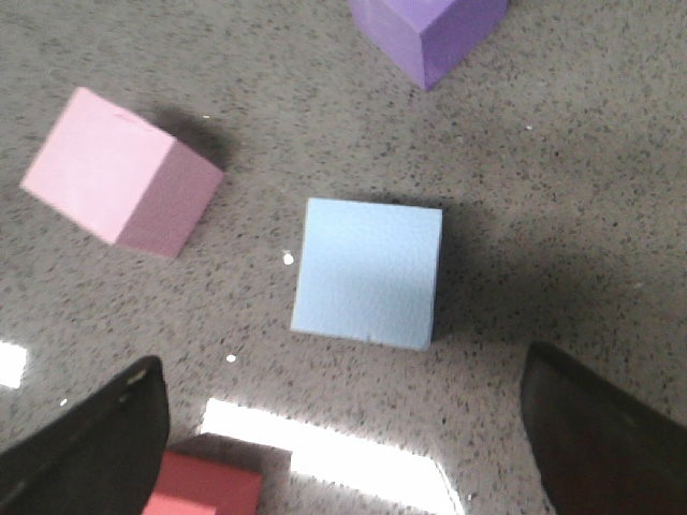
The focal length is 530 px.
Q: Would a 200 millimetres advance of the TCP along its approach vector fall short of the purple cube at (425, 37)?
A: no
Q: how to center the jaws on the purple cube at (425, 37)? left or right, up or down, how much
Give it in mm.
A: right: 35, then up: 75
